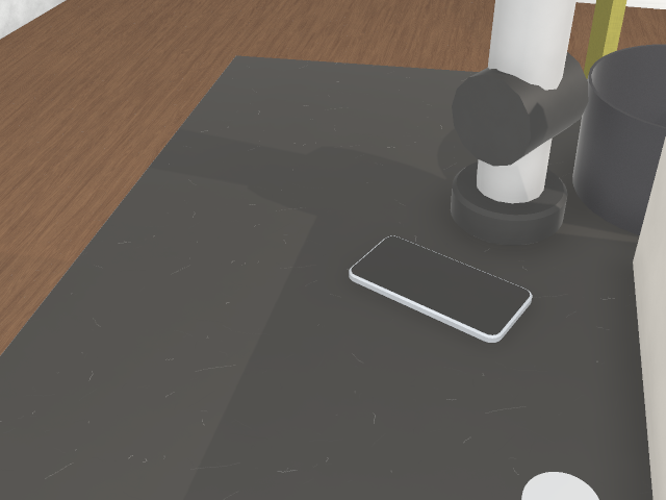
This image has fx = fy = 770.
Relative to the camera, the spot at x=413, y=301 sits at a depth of 65.2 cm.
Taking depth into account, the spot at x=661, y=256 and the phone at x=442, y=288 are 17.8 cm apart.
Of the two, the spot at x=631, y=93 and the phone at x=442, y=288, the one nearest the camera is the phone at x=442, y=288.
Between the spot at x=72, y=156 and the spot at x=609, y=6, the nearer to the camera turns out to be the spot at x=609, y=6.
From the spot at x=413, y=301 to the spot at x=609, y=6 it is 188.4 cm.
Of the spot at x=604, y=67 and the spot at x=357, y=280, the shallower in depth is the spot at x=357, y=280.
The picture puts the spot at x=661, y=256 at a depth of 57.5 cm.
